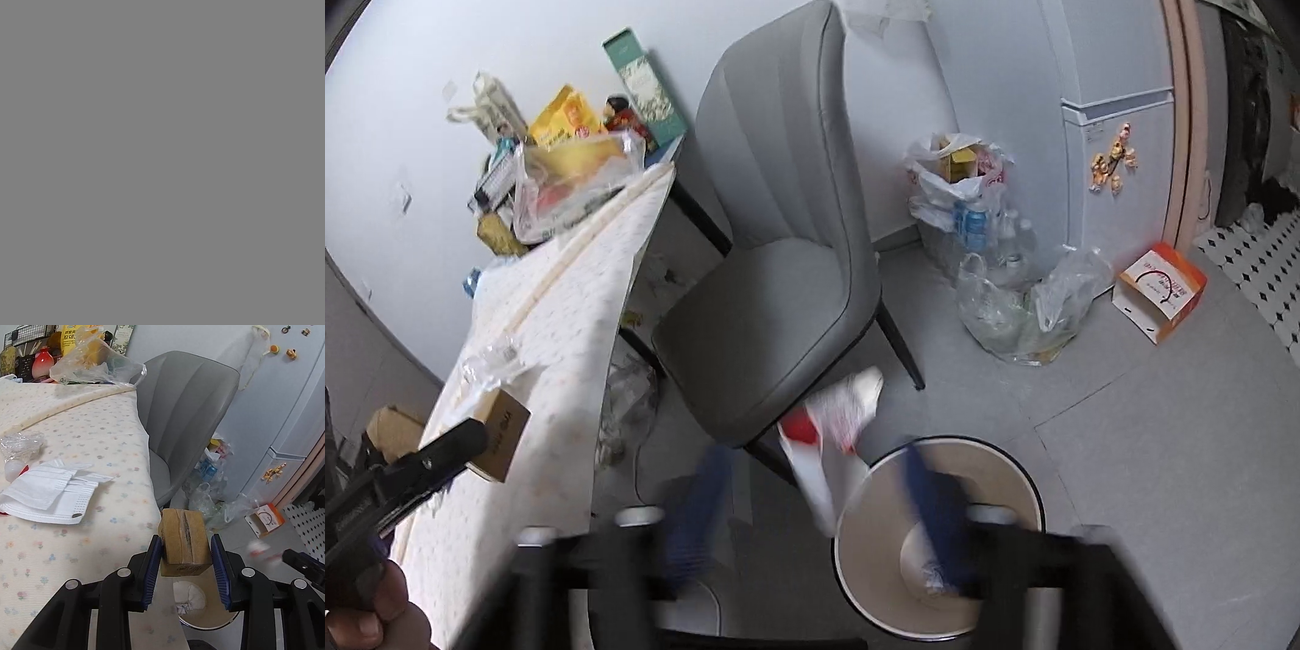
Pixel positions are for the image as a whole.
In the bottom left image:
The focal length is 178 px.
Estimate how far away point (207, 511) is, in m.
1.026
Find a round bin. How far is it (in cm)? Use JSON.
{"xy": [205, 628], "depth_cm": 37.7}
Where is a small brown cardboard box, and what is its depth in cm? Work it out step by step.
Position in the image: (184, 541)
Edge pixels: (162, 543), (208, 540)
Apparent span = √((208 - 162)² + (543 - 540)²) = 46 px
Physical span ≈ 3.2 cm
Depth = focal length · physical span / apparent span = 178 · 3.2 / 46 = 12.4 cm
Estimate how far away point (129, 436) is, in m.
0.276
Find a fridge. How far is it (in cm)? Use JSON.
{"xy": [300, 396], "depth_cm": 63.0}
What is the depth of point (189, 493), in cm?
122.0
